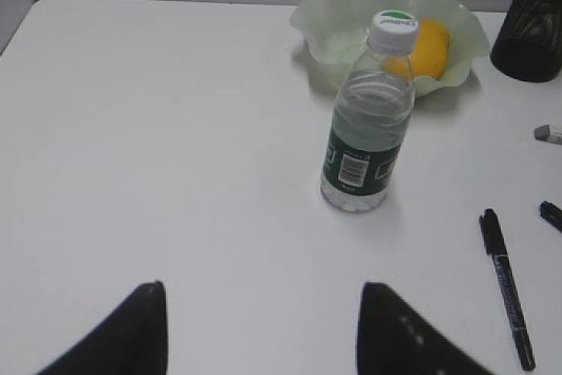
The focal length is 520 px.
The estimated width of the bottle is 0.056 metres.
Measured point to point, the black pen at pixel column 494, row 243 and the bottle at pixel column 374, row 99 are 0.166 metres apart.
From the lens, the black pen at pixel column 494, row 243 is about 0.431 metres away.
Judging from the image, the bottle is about 0.171 metres long.
